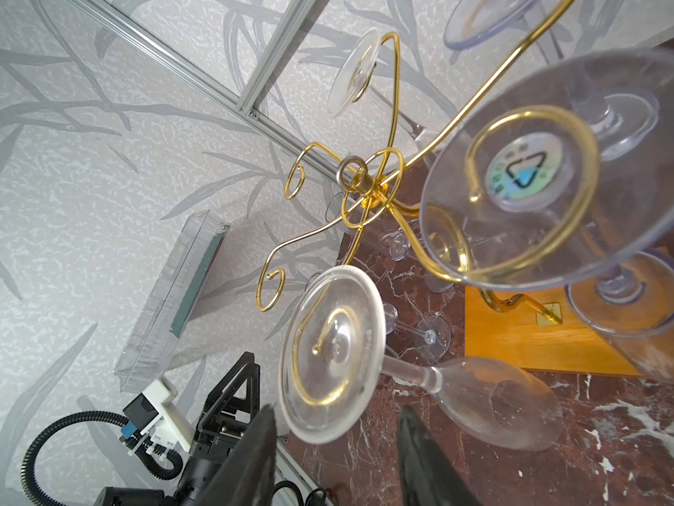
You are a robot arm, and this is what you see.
Seen from the camera, the point at [1, 172] lies at a depth of 51 cm.
The point at [573, 275] sits 7 cm from the camera.
Seen from the camera, the point at [65, 30] lies at a depth of 58 cm.
The camera sees the point at [629, 474] at a depth of 27 cm.
The point at [375, 375] has a depth from the camera of 10 cm.
